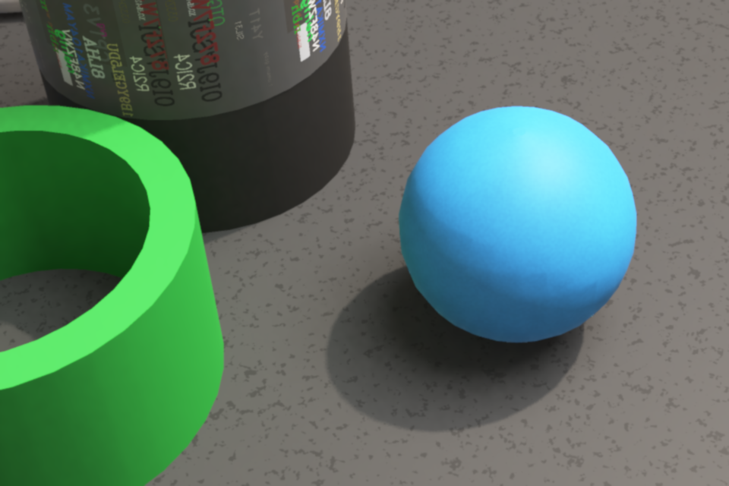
**distance camera the ball near column 517, row 224
Answer in millimeters.**
276 millimeters

**which is nearer, the spot at column 550, row 171 or the spot at column 273, row 96**
the spot at column 550, row 171

**Is the spot at column 53, row 158 out past 100 millimeters from the camera? Return a boolean.**
true

**Estimate, in the real 3D scene, the distance from the ball near column 517, row 224 to the spot at column 73, row 376. Answer in millimeters.**
100 millimeters

**As seen in the photo, which lies farther from the camera: the spot at column 73, row 376 or the spot at column 487, row 405?**
the spot at column 487, row 405

